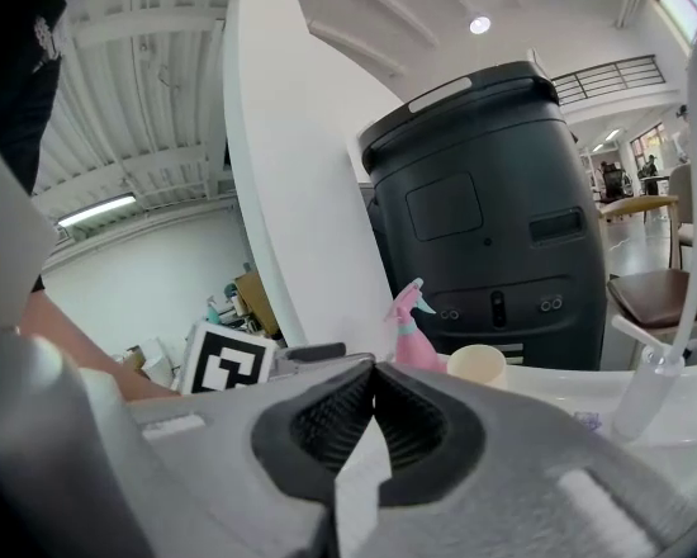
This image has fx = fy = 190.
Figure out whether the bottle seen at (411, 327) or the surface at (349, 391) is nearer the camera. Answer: surface at (349, 391)
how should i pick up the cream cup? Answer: grip it gently around its sides and keep it level in case there's something in it.
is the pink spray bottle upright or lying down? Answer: it's upright
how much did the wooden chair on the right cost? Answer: i can't tell its price from a photo.
